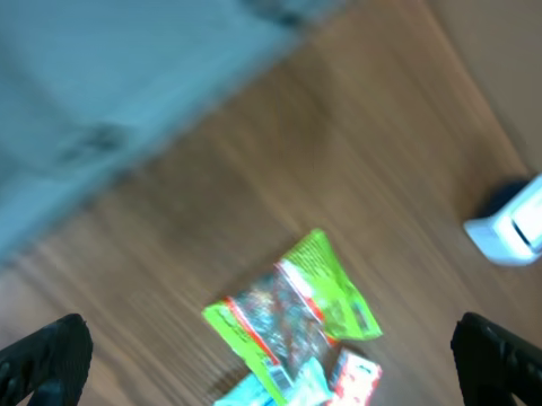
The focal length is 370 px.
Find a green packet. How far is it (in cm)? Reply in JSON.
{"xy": [302, 310], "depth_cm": 42.1}
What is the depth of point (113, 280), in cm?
38.1
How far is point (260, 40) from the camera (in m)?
0.435
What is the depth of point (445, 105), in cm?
54.4
